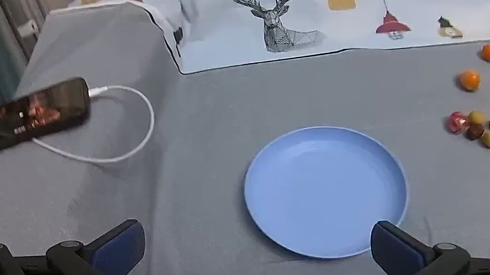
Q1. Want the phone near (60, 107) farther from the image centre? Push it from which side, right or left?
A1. Right

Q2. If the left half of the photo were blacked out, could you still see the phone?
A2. No

